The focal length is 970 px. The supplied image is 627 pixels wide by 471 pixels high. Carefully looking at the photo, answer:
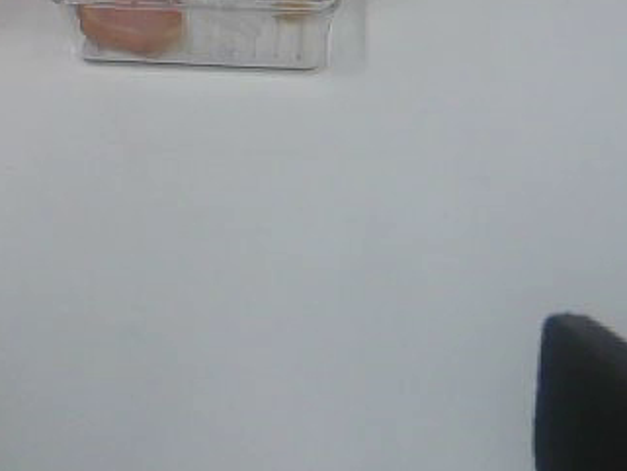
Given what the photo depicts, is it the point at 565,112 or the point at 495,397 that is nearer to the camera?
the point at 495,397

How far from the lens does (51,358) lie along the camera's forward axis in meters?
0.378

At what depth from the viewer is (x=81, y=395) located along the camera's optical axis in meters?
0.371

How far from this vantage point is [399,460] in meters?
0.364

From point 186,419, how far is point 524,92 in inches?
8.76

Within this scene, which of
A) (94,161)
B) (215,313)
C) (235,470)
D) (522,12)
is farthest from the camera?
(522,12)

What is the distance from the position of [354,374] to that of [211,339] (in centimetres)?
5.7

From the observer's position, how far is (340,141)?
0.445 meters

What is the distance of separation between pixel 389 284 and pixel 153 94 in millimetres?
147

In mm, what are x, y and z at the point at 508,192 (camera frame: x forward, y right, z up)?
(433, 85, 19)

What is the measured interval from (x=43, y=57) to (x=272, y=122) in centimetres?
11.9

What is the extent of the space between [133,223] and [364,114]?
120mm

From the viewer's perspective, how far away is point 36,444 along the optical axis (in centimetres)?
36.0

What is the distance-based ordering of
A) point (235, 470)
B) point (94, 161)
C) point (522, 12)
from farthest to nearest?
point (522, 12) > point (94, 161) > point (235, 470)

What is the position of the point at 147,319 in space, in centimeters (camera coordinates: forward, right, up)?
(39.0, -6.6, -3.3)

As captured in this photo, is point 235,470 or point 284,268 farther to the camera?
point 284,268

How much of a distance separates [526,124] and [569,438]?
0.356 m

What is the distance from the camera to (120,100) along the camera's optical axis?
454mm

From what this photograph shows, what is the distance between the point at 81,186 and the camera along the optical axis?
425 millimetres

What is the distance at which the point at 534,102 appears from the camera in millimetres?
464

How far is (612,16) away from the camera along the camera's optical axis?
499 mm

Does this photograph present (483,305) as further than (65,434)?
Yes

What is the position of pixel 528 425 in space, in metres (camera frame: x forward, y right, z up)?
(0.374, 0.078, -0.068)
